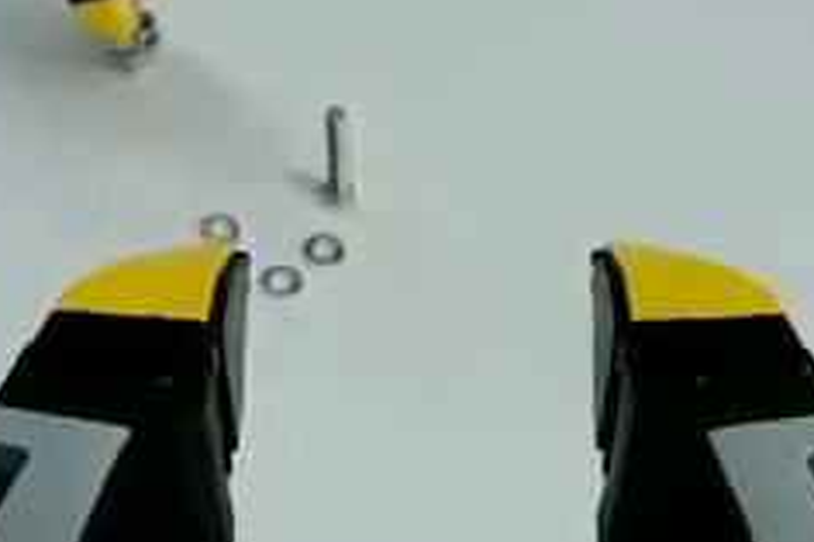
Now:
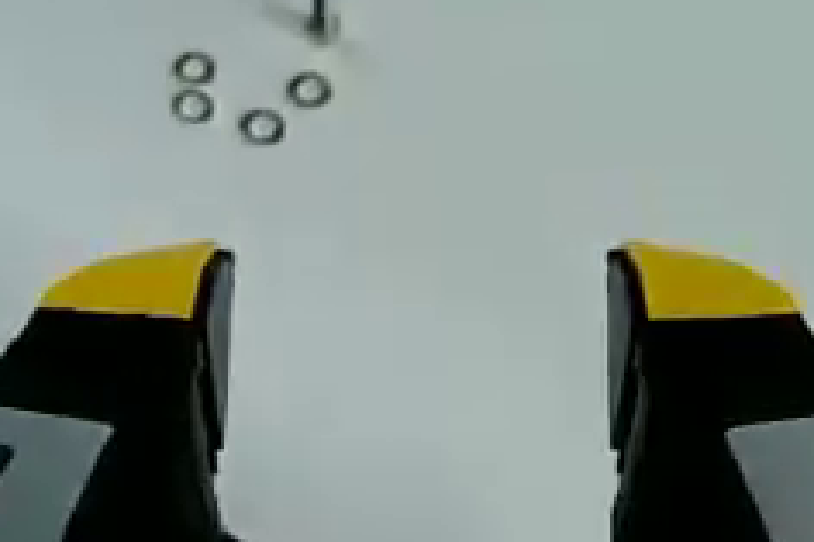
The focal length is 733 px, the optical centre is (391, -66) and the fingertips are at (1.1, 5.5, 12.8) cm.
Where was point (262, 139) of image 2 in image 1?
[281, 291]
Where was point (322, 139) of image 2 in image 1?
[337, 297]
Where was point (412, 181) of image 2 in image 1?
[419, 331]
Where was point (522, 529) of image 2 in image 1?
out of view
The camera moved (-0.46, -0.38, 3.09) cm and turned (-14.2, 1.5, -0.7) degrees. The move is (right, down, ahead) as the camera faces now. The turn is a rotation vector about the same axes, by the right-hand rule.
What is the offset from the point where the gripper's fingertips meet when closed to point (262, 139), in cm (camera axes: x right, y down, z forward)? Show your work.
Same point in image 1: (281, 291)
Lens distortion: too large to triangulate
Depth ≈ 28.4 cm
Right of the camera ≈ -5.2 cm
Down from the camera ≈ 8.3 cm
From the fingertips = (right, down, depth) − fingertips = (-5.2, 8.3, 28.4) − (1.1, 5.5, 12.8) = (-6.3, 2.8, 15.6) cm
Between the fingers? no
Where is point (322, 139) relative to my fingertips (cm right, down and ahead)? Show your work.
Same point in image 1: (337, 297)
Lens distortion: too large to triangulate
Depth ≈ 28.6 cm
Right of the camera ≈ -2.8 cm
Down from the camera ≈ 8.3 cm
From the fingertips = (right, down, depth) − fingertips = (-2.8, 8.3, 28.6) − (1.1, 5.5, 12.8) = (-3.9, 2.8, 15.8) cm
Between the fingers? no
